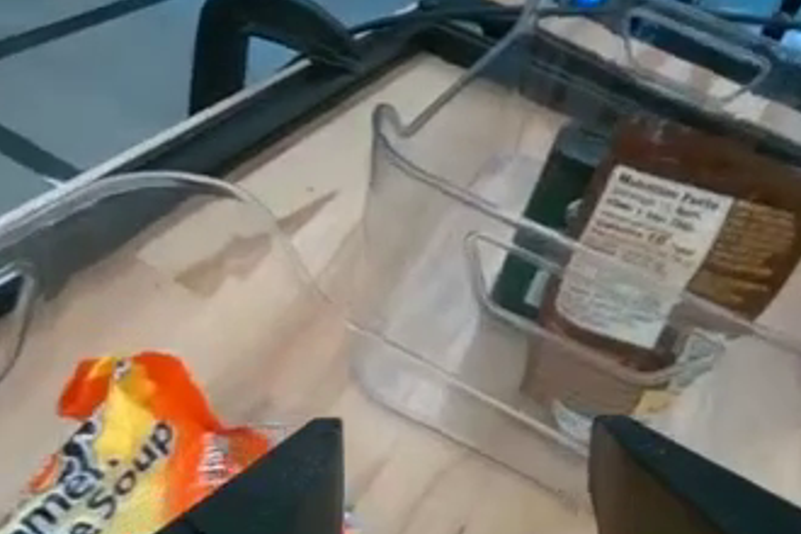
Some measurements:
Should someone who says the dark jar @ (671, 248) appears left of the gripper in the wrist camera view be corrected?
Yes
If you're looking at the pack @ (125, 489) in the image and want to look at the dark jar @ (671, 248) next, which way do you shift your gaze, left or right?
Right
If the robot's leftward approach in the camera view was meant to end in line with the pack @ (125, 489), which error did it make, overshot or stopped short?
Stopped short
